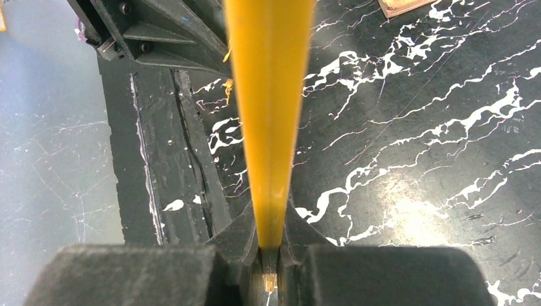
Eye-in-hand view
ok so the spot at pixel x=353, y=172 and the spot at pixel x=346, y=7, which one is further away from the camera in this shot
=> the spot at pixel x=346, y=7
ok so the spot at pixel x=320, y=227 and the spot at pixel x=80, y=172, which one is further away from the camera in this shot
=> the spot at pixel x=80, y=172
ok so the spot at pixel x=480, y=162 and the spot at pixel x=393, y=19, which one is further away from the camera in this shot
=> the spot at pixel x=393, y=19
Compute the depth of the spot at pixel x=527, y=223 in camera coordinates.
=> 0.245 meters
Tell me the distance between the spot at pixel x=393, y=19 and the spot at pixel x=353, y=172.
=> 0.196 meters
